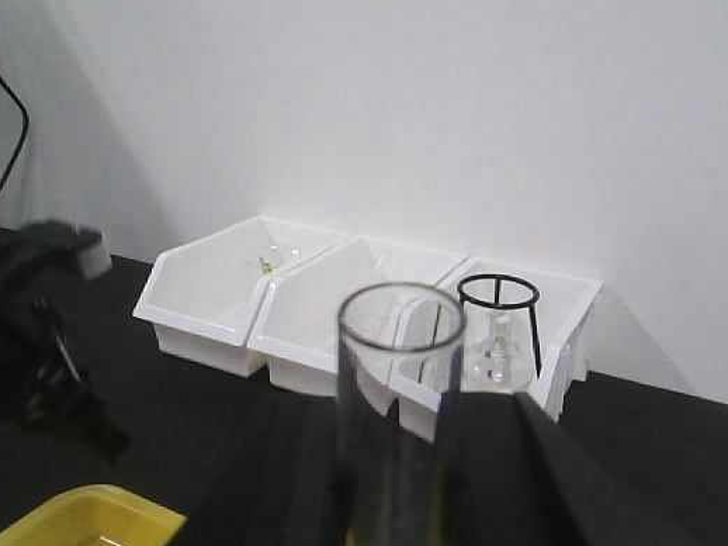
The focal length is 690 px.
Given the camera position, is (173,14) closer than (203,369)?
No

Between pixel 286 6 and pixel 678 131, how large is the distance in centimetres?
48.2

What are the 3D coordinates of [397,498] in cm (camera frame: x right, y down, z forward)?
(0.5, 3.3, 10.3)

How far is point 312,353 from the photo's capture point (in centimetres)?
70.3

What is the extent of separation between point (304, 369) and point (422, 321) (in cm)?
62.8

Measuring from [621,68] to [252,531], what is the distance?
707 millimetres

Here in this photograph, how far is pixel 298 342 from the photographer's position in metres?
0.796

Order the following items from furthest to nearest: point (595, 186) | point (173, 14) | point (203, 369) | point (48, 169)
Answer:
point (48, 169) → point (173, 14) → point (203, 369) → point (595, 186)

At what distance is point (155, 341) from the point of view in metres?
0.872

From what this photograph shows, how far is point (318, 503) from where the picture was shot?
3.51 inches

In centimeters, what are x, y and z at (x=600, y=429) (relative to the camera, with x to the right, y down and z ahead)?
(23.8, 15.8, 69.4)

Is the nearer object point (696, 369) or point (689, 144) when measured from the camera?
point (689, 144)

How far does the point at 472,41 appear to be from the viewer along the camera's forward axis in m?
0.755

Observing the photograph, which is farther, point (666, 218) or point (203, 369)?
point (203, 369)

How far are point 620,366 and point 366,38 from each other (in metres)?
0.482

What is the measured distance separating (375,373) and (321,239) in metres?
0.824

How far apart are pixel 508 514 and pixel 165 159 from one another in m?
1.015

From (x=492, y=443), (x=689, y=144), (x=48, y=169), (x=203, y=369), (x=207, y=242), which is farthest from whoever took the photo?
(x=48, y=169)

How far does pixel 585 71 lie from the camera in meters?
0.708

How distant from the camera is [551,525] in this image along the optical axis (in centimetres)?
8.4

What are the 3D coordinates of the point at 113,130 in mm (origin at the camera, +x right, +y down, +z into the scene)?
(-378, -216, 1064)

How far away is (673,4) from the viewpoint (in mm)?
652

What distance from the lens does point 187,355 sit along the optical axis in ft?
2.685
